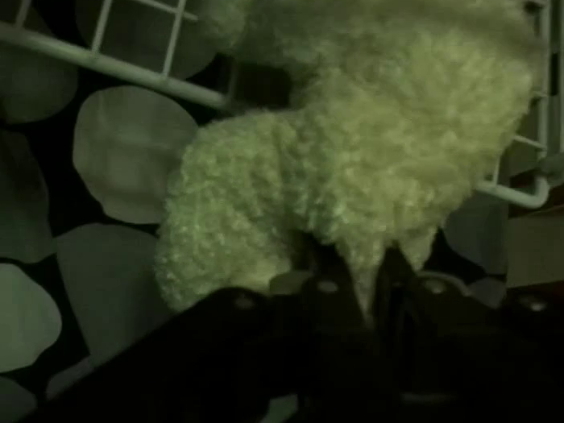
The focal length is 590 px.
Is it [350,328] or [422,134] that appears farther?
[422,134]

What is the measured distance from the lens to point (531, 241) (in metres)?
0.514

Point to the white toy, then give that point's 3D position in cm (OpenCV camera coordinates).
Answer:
[393, 89], at (3.0, -3.4, 16.4)

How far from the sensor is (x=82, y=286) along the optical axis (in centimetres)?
34.8

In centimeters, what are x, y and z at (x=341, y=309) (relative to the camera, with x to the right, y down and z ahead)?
(1.2, 1.9, 11.9)

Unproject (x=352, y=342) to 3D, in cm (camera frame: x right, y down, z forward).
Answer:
(1.2, 2.2, 10.2)

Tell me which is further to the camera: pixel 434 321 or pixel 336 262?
pixel 336 262

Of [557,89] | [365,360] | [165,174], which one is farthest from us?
[165,174]

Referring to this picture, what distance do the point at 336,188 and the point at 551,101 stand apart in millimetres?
218

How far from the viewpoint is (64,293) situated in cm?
34.6

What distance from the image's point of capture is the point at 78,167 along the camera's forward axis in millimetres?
339

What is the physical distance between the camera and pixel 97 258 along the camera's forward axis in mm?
346

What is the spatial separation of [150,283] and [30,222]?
8.0 centimetres

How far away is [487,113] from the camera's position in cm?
17.0

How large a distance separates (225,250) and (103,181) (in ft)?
0.663

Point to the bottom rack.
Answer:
[39, 41]

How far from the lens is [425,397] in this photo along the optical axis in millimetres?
101

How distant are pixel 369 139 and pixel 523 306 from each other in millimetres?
57

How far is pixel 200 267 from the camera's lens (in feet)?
0.550
